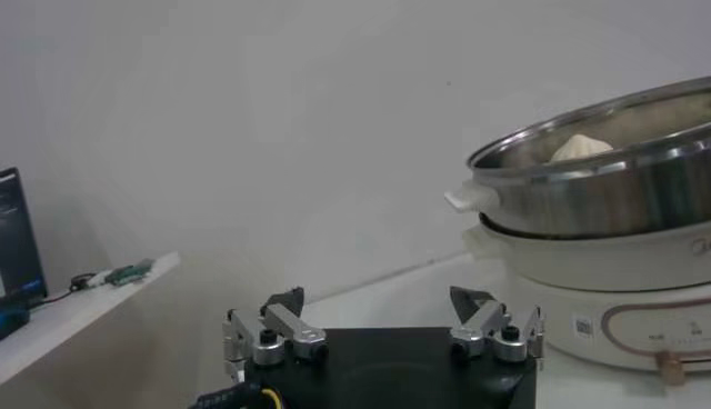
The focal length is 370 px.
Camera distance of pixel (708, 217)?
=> The depth is 28.0 centimeters.
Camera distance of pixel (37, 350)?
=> The depth is 40.4 centimeters.
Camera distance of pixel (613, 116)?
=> The depth is 50.1 centimeters.
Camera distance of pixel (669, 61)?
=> The depth is 63.9 centimeters.
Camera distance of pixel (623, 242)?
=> The depth is 30.4 centimeters.
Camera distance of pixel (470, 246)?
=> The depth is 43.6 centimeters.
